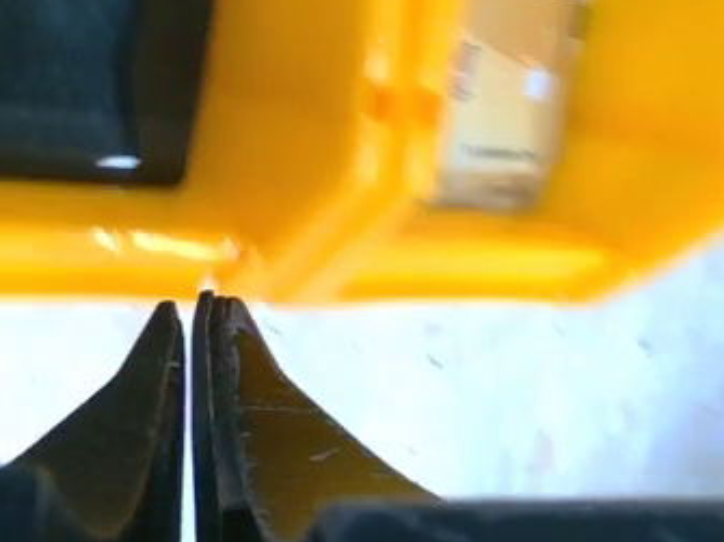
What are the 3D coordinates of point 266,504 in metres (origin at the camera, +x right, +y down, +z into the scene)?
(-0.008, 0.018, 0.075)

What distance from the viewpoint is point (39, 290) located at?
19.5 centimetres

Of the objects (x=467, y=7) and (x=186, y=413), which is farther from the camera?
(x=467, y=7)

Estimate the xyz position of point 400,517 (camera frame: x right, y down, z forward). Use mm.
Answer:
(1, 9, 35)

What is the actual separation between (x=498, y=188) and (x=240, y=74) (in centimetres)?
9.8

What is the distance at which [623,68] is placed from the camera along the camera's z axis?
0.286 metres

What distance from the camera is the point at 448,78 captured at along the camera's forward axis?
19.4 centimetres

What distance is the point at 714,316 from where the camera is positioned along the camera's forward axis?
38.9cm

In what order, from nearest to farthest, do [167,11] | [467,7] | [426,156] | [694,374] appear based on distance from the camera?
[426,156]
[167,11]
[467,7]
[694,374]

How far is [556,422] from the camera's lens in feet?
1.173

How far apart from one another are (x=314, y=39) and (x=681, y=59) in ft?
0.399

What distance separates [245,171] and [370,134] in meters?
0.046

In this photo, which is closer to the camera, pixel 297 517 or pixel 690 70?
pixel 297 517

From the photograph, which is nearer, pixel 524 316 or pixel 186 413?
pixel 186 413

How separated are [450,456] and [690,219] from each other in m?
0.116

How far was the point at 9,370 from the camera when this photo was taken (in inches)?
9.51

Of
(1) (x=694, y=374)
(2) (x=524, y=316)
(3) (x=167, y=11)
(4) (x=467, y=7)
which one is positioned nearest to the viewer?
(3) (x=167, y=11)

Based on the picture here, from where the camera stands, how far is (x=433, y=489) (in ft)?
1.118

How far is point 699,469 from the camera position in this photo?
0.408 meters

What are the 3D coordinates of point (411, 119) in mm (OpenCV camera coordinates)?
(9, -31, 192)

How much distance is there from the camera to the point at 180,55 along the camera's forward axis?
23.7cm

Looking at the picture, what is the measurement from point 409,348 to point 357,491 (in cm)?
23.1

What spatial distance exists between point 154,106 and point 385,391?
0.415 ft
